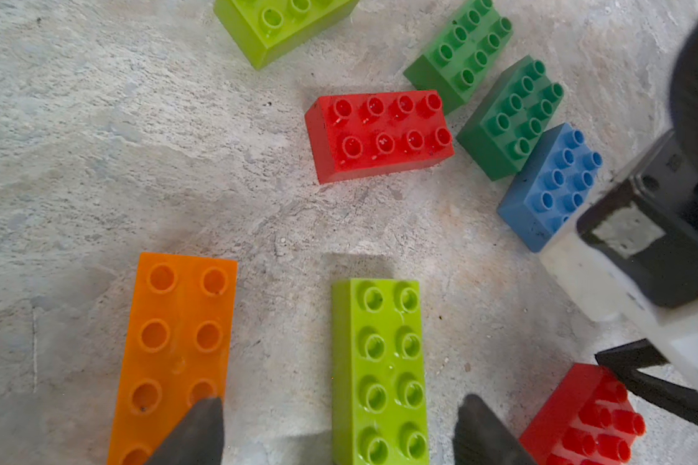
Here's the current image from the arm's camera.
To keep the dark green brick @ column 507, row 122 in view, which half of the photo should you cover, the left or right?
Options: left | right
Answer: left
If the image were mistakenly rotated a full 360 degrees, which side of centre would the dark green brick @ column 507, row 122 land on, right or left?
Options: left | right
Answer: right
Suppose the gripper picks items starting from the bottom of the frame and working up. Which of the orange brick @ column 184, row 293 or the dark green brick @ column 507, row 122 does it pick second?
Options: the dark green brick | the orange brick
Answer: the dark green brick
